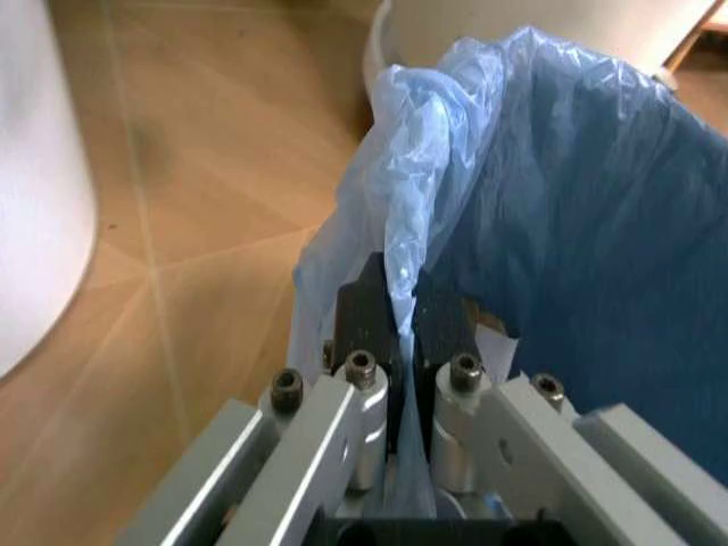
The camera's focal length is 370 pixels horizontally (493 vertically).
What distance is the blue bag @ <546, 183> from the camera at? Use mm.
201 millimeters or so.
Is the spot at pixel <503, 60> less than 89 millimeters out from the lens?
No
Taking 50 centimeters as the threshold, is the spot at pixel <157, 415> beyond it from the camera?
No
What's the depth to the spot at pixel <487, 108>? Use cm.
About 14.4 centimeters.
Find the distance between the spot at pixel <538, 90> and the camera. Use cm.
Estimated at 16.5 centimeters.
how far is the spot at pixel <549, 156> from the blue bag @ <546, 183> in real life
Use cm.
My estimate is 1.5 centimeters.
